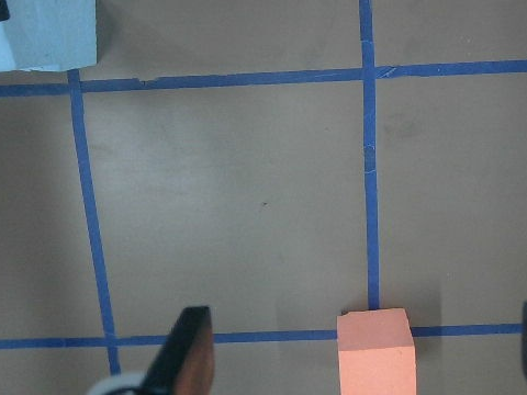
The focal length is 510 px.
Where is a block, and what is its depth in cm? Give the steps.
Pixel: (376, 345)
Edge pixels: (338, 355), (414, 351)
Size in pixels = sqrt((414 - 338)^2 + (355 - 351)^2) = 76 px
Physical size: about 6.1 cm
Distance from the camera = focal length * physical size / size in pixels = 510 * 6.1 / 76 = 40.9 cm
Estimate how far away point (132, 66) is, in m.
0.42
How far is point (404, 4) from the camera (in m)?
0.41
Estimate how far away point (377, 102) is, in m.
0.43
